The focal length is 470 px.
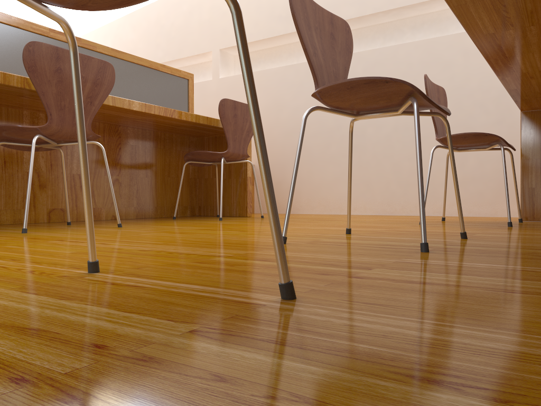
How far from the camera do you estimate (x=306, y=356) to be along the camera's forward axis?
34cm

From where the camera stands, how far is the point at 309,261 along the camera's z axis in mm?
862

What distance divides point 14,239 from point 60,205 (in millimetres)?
1146

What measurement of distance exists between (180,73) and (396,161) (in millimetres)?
1637

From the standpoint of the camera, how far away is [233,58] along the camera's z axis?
14.4ft

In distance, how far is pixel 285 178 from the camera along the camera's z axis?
151 inches

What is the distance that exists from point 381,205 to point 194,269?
9.13ft

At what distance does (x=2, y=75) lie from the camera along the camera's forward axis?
179cm

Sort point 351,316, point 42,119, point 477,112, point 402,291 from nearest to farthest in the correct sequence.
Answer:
1. point 351,316
2. point 402,291
3. point 42,119
4. point 477,112

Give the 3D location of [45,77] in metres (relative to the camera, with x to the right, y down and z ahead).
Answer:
(-0.82, -0.46, 1.72)

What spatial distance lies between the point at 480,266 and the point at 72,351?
67 cm

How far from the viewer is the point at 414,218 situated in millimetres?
2778

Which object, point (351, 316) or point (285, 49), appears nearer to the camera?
point (351, 316)

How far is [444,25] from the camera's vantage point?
3346mm

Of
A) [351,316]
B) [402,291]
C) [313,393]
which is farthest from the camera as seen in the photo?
[402,291]

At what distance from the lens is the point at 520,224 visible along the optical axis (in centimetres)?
210

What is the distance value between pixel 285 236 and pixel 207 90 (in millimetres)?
3334

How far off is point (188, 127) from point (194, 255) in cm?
202

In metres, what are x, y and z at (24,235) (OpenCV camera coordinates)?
(-0.80, 0.11, 1.53)

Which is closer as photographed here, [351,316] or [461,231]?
[351,316]

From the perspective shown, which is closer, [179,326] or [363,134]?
[179,326]

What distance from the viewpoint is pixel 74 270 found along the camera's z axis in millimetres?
755

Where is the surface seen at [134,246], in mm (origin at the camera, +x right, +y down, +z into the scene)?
(-334, 107, 1150)
